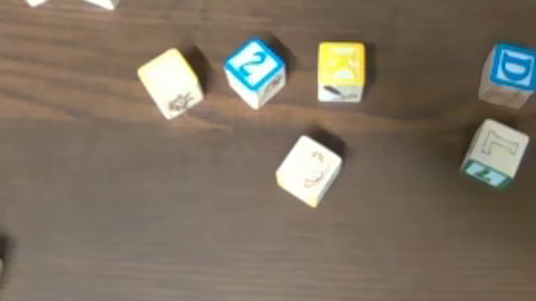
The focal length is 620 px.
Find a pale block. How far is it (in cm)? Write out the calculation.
Location: (307, 173)
Edges: (293, 195), (323, 146)
Size in pixels = √((323 − 293)² + (195 − 146)²) = 57 px
Actual size ≈ 3.6 cm
Distance = focal length × actual size ÷ size in pixels = 620 × 3.6 ÷ 57 = 39.2 cm
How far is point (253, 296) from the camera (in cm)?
39.3
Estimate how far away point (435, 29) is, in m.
0.454
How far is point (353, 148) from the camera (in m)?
0.424
